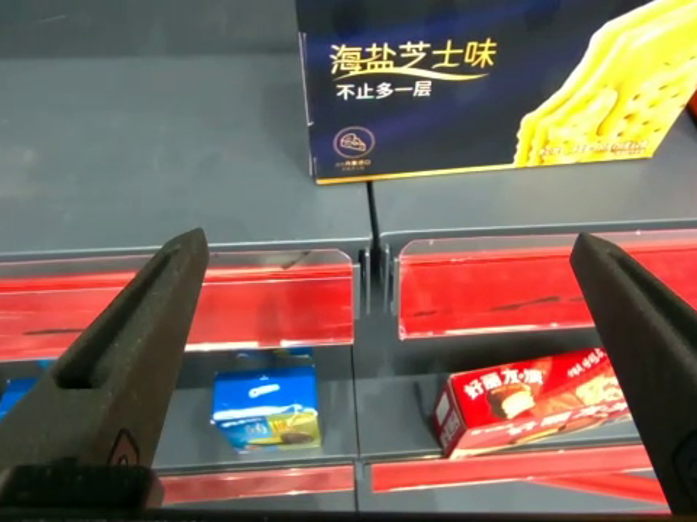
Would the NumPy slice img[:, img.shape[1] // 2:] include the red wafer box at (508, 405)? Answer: Yes.
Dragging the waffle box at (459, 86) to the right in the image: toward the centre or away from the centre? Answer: Away from the centre.
